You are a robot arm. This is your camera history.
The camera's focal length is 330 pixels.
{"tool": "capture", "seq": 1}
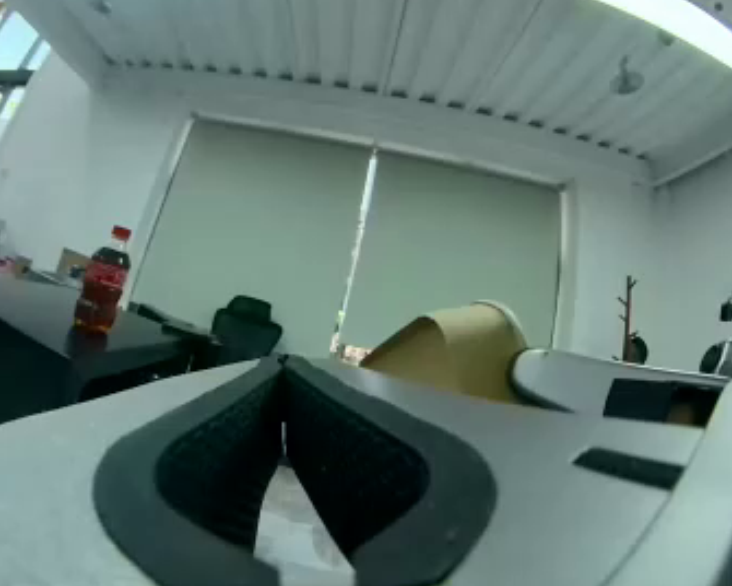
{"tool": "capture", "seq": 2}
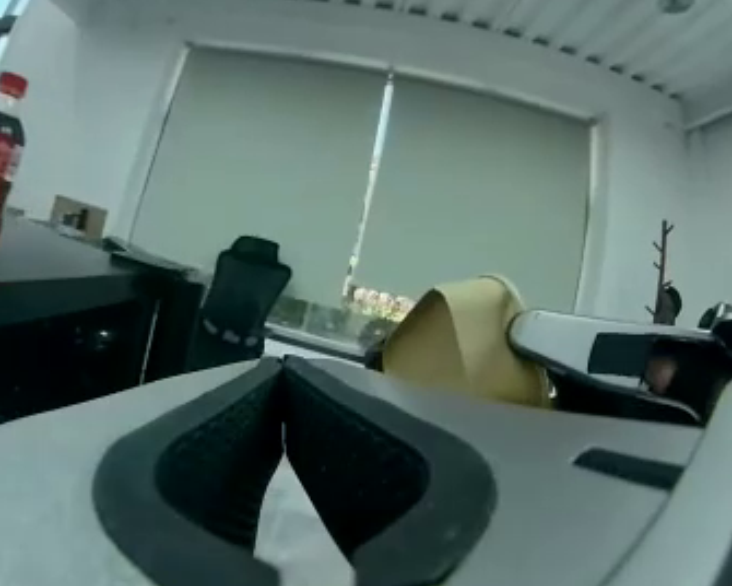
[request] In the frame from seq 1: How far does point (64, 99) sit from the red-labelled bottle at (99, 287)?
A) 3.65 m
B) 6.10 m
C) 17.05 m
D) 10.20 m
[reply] A
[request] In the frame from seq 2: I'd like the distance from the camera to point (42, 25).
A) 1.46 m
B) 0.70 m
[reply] A
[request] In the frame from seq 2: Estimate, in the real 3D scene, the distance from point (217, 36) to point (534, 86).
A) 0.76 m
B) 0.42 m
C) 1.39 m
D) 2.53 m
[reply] D
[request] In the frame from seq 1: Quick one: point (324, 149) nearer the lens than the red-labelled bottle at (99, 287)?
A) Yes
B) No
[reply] B
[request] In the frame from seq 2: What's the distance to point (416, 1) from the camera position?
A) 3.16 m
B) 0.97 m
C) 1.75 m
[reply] C
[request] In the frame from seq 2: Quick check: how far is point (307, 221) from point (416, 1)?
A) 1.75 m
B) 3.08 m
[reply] A
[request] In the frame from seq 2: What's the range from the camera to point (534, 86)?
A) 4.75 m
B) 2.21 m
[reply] B
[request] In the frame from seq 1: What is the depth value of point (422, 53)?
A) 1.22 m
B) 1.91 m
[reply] B
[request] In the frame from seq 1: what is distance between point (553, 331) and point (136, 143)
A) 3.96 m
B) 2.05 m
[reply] A
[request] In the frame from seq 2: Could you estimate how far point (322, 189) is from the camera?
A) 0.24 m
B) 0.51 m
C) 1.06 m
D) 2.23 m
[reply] D
